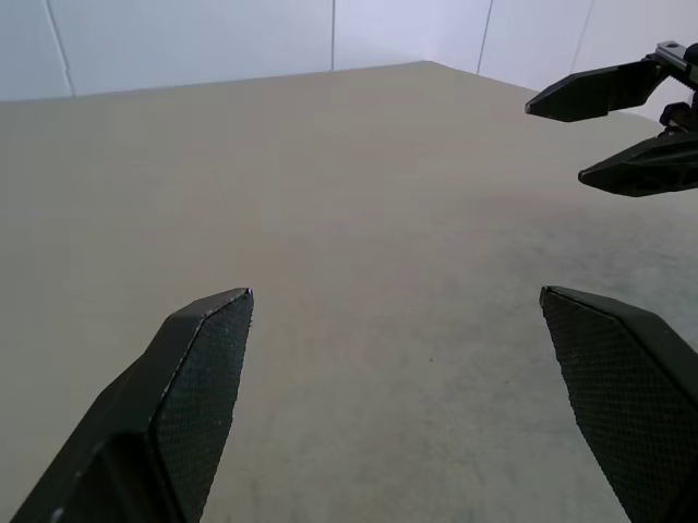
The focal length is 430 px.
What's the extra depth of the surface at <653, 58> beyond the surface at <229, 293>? 0.142 m
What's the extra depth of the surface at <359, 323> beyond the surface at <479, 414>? 0.039 m
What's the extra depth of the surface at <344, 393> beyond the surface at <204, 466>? 0.113 m
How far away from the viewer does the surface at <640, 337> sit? 0.070 m
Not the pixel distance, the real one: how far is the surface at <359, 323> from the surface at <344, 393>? 0.044 m
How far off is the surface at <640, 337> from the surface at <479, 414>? 0.122 m
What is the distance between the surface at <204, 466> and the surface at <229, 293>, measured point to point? 0.036 m
